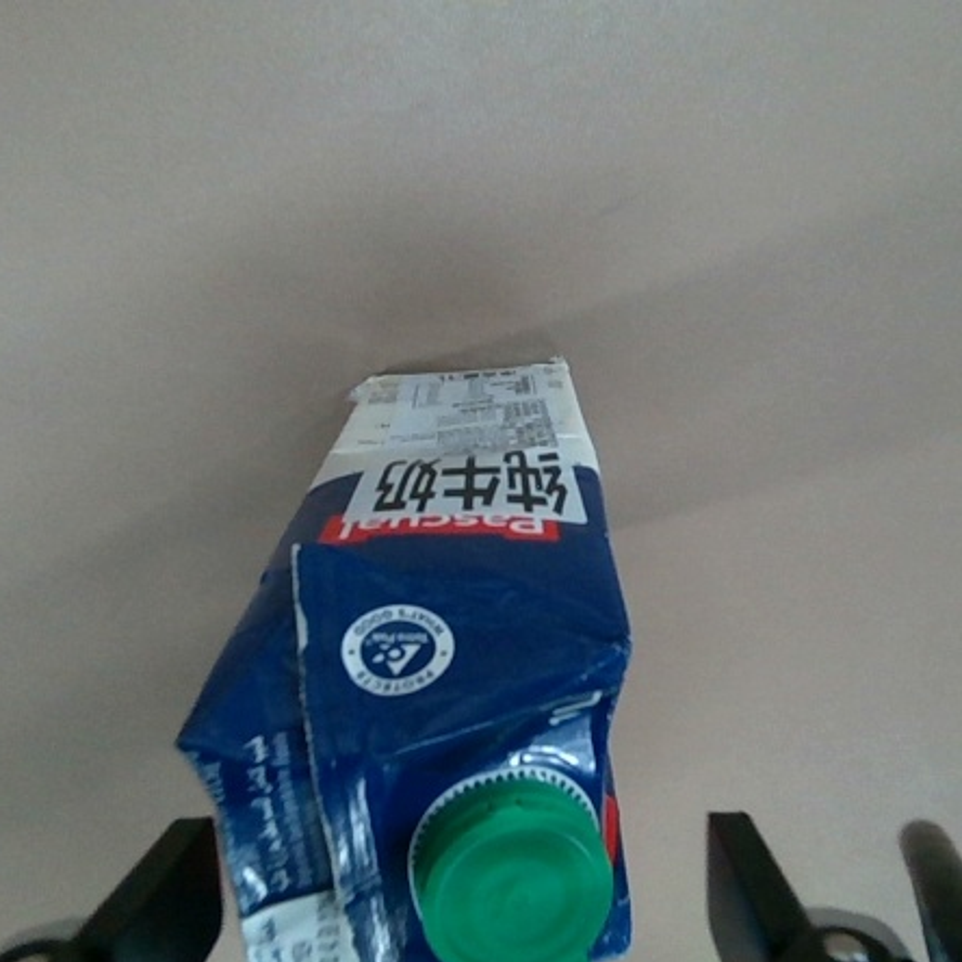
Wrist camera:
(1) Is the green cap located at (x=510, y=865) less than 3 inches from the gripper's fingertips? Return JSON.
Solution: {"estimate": true}
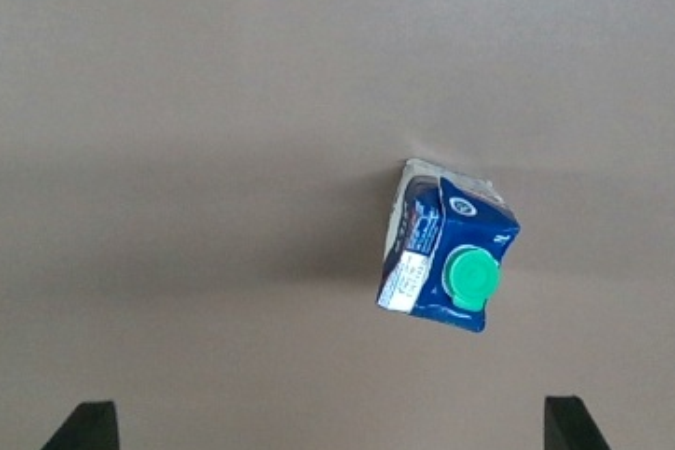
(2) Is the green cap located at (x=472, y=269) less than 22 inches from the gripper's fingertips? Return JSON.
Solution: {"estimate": true}
